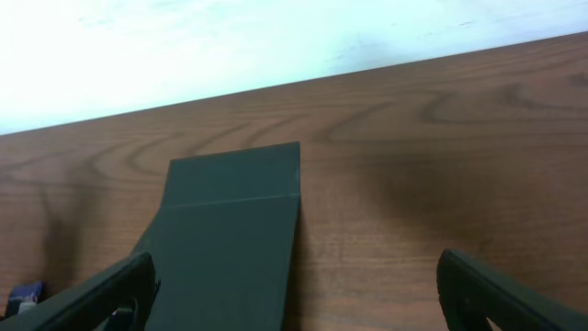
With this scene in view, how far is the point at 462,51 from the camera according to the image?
16.71 inches

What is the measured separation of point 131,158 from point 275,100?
24.8 centimetres

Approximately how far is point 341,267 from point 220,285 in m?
0.125

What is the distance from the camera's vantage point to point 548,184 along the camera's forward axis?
11.78 inches

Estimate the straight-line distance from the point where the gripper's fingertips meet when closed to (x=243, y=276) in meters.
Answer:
0.210

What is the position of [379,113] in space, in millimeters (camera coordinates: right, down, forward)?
(117, -67, 392)

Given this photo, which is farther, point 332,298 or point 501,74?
point 501,74

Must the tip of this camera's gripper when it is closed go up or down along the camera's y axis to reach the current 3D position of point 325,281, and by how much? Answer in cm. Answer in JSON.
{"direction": "down", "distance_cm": 8.9}

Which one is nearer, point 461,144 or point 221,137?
point 461,144

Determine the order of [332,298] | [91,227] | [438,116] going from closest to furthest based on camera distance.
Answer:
[332,298] < [438,116] < [91,227]

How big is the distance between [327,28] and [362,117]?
0.132 meters

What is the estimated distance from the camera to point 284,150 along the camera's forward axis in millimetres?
404

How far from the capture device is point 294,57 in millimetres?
446

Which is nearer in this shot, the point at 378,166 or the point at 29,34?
the point at 378,166

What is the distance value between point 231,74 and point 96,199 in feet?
0.936

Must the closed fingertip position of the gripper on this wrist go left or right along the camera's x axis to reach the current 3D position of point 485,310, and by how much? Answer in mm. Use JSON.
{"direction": "right", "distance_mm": 46}

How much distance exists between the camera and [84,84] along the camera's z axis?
50.4 cm

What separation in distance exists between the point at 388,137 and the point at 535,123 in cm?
15.9

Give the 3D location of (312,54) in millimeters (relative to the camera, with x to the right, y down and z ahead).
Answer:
(32, -162, 442)

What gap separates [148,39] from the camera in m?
0.432

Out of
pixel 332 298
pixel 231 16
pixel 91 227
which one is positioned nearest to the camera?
pixel 332 298

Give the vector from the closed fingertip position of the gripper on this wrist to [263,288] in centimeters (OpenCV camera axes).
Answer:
(-2.5, 7.8, 17.6)

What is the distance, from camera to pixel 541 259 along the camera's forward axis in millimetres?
272

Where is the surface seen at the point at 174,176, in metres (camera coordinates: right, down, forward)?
(-0.171, 0.017, 0.433)

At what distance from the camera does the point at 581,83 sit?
0.339 meters

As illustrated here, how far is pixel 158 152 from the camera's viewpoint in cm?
46.7

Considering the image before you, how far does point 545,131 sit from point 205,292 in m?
0.397
